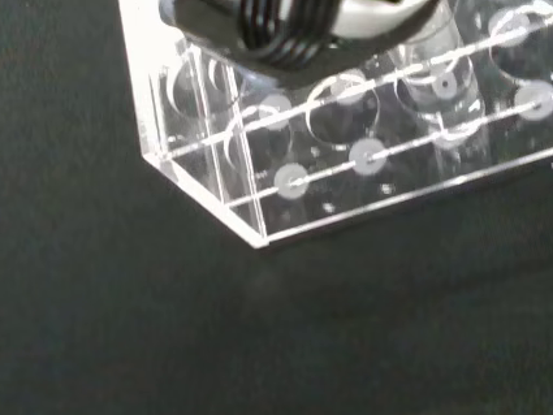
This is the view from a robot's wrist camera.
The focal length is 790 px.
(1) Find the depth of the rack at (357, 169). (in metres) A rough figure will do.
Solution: 0.24 metres.
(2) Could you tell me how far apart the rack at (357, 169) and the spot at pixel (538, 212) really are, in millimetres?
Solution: 53 millimetres.
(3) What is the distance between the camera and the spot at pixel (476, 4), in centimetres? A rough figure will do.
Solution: 25 centimetres.
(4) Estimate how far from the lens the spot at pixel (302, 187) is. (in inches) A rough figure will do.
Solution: 10 inches.
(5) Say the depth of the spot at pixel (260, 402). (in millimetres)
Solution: 228 millimetres.
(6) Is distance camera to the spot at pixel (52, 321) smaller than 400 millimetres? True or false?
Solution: True.
